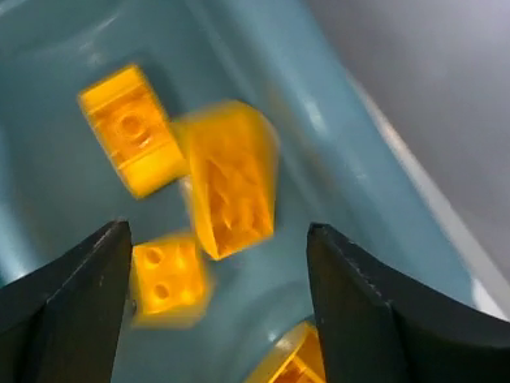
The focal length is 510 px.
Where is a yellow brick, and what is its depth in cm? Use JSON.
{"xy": [124, 112], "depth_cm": 24.3}
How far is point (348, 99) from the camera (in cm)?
17.7
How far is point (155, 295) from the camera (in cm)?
21.4
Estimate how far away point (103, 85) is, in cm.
24.5
